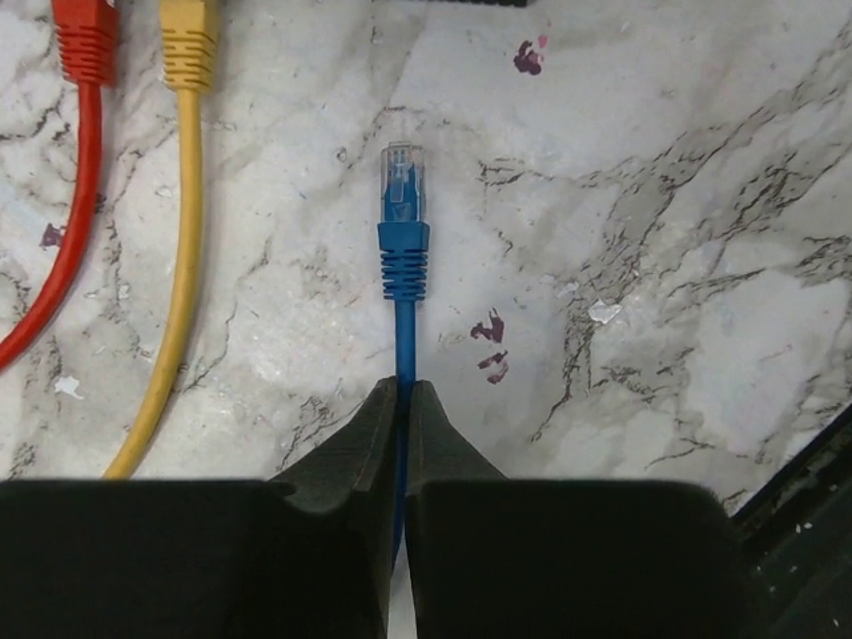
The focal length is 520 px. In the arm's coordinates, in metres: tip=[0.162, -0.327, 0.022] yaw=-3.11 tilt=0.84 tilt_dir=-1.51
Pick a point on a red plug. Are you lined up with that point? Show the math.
Red plug: pixel (87, 23)
Where the gripper would land if it went straight down: (409, 387)
Gap right in the image ≈ -0.085 m
Gap up in the image ≈ 0.101 m
Image right, in the arm's axes = (cos(yaw), sin(yaw)) = (cos(-3.11), sin(-3.11)) = (-1.000, -0.032)
Image up, in the arm's axes = (-sin(yaw), cos(yaw)) = (0.032, -1.000)
Move = gap right × image right + gap up × image up = -0.085 × (-1.000, -0.032) + 0.101 × (0.032, -1.000) = (0.088, -0.098) m
New position = tip + move = (0.162, -0.327) + (0.088, -0.098) = (0.250, -0.425) m
Length of the move = √(0.088² + (-0.098)²) = 0.132 m
Lined up (within 0.02 m)? 0.132 ≥ 0.02, so no
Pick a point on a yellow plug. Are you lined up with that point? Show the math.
Yellow plug: pixel (188, 20)
Where the gripper would land if it went straight down: (409, 387)
Gap right in the image ≈ -0.057 m
Gap up in the image ≈ 0.101 m
Image right, in the arm's axes = (cos(yaw), sin(yaw)) = (cos(-3.11), sin(-3.11)) = (-1.000, -0.032)
Image up, in the arm's axes = (-sin(yaw), cos(yaw)) = (0.032, -1.000)
Move = gap right × image right + gap up × image up = -0.057 × (-1.000, -0.032) + 0.101 × (0.032, -1.000) = (0.060, -0.099) m
New position = tip + move = (0.162, -0.327) + (0.060, -0.099) = (0.222, -0.426) m
Length of the move = √(0.060² + (-0.099)²) = 0.116 m
Lined up (within 0.02 m)? 0.116 ≥ 0.02, so no
